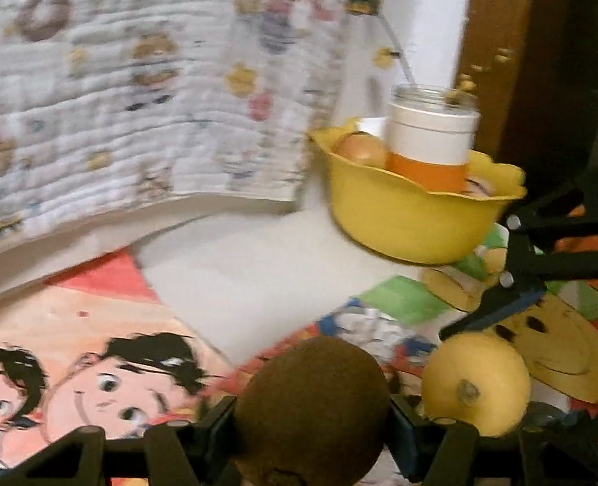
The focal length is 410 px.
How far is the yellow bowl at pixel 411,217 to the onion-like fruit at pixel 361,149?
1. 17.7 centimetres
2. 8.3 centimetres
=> 2
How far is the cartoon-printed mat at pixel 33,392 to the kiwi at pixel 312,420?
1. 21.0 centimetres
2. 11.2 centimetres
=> 1
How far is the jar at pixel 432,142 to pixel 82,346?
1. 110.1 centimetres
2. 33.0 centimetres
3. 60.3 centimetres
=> 2
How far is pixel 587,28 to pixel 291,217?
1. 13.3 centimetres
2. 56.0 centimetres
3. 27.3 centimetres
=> 2
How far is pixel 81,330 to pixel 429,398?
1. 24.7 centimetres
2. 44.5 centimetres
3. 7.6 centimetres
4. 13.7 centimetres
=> 1
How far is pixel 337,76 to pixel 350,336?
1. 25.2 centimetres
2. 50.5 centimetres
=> 1
